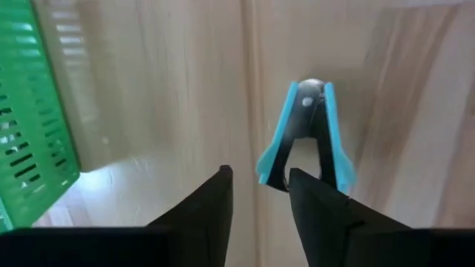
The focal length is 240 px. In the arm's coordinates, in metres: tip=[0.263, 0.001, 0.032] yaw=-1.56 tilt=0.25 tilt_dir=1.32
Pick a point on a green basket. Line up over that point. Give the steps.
Green basket: pixel (38, 162)
Where the gripper would land: (266, 165)
Offset right in the image ~ -0.156 m
Offset up in the image ~ -0.014 m
Image right, in the arm's axes = (cos(yaw), sin(yaw)) = (cos(-1.56), sin(-1.56)) = (0.011, -1.000)
Image up, in the arm's axes = (-sin(yaw), cos(yaw)) = (1.000, 0.011)
Move = offset right * image right + offset up * image up = -0.156 * (0.011, -1.000) + (-0.014) * (1.000, 0.011) = (-0.016, 0.156) m
Target = tip + move = (0.263, 0.001) + (-0.016, 0.156) = (0.247, 0.157) m
Length of the move = sqrt((-0.016)**2 + 0.156**2) = 0.157 m
Already lined up (within 0.02 m)? 0.157 >= 0.02, so no
